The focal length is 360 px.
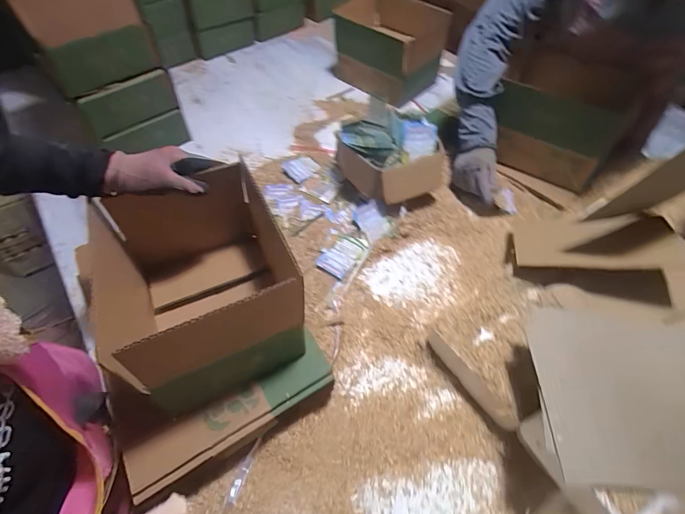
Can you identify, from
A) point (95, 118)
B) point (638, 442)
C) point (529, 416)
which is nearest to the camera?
point (638, 442)

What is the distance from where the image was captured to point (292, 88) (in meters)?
1.125

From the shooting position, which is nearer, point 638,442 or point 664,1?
point 638,442

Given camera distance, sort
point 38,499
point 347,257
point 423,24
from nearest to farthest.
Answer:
point 38,499, point 347,257, point 423,24

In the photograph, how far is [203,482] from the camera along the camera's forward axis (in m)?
0.511

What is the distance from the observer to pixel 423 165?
0.674 meters

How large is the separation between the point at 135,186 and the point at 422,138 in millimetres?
529

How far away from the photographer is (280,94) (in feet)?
3.603

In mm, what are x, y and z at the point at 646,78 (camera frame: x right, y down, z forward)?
(608, -356, 728)

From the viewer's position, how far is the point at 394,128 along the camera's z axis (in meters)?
0.741

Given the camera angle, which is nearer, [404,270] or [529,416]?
[529,416]

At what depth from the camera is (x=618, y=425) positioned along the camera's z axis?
0.418 metres

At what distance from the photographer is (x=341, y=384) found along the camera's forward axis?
23.23 inches

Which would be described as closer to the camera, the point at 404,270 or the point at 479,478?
the point at 479,478

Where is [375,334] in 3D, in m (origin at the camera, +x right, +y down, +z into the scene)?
(0.058, 0.135, 0.636)

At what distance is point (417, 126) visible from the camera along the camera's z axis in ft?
2.393

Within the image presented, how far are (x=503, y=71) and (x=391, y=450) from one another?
738 mm

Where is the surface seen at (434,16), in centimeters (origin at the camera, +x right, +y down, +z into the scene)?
(25.0, -65.0, 98.7)

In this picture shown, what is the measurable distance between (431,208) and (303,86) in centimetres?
63.1

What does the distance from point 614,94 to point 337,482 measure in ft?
2.893

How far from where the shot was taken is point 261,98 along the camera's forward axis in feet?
3.553

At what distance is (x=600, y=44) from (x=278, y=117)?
2.455 feet

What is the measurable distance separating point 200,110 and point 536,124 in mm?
868
